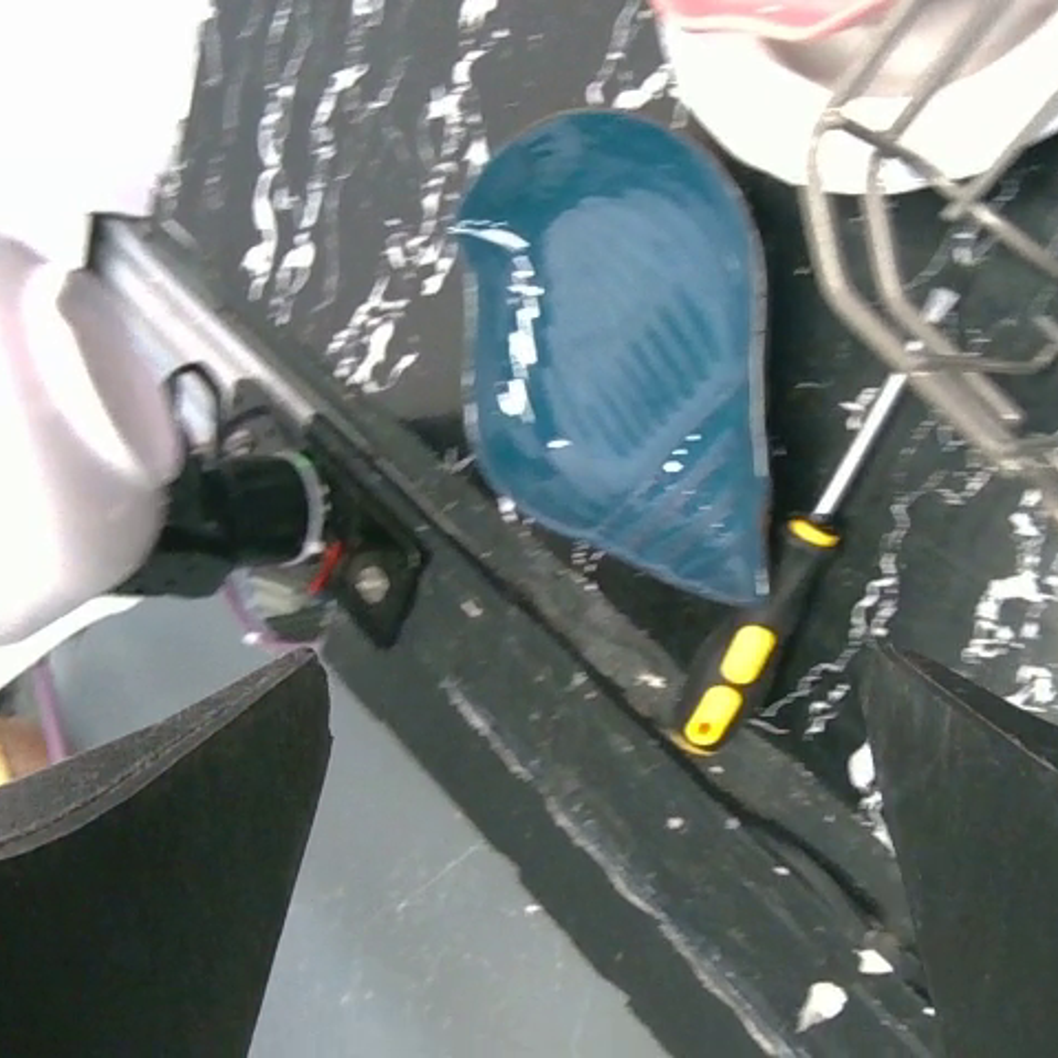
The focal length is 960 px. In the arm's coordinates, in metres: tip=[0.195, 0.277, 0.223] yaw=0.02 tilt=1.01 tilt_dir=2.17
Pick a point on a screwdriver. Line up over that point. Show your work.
Screwdriver: pixel (737, 660)
Going straight down, the gripper lands at: (1025, 552)
Error right in the image ≈ -0.093 m
Error up in the image ≈ -0.043 m
Image right, in the arm's axes = (cos(yaw), sin(yaw)) = (cos(0.02), sin(0.02)) = (1.000, 0.020)
Image up, in the arm's axes = (-sin(yaw), cos(yaw)) = (-0.020, 1.000)
Move = error right × image right + error up × image up = -0.093 × (1.000, 0.020) + (-0.043) × (-0.020, 1.000) = (-0.092, -0.045) m
Target = tip + move = (0.195, 0.277) + (-0.092, -0.045) = (0.103, 0.232) m
Length of the move = √((-0.092)² + (-0.045)²) = 0.102 m
Lined up to begin with (within 0.02 m)? 0.102 ≥ 0.02, so no
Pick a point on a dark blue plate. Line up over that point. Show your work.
Dark blue plate: pixel (607, 232)
Going straight down, the gripper lands at: (1025, 552)
Error right in the image ≈ -0.155 m
Error up in the image ≈ 0.119 m
Image right, in the arm's axes = (cos(yaw), sin(yaw)) = (cos(0.02), sin(0.02)) = (1.000, 0.020)
Image up, in the arm's axes = (-sin(yaw), cos(yaw)) = (-0.020, 1.000)
Move = error right × image right + error up × image up = -0.155 × (1.000, 0.020) + 0.119 × (-0.020, 1.000) = (-0.157, 0.116) m
Target = tip + move = (0.195, 0.277) + (-0.157, 0.116) = (0.038, 0.393) m
Length of the move = √((-0.157)² + 0.116²) = 0.195 m
Lined up to begin with (within 0.02 m)? 0.195 ≥ 0.02, so no
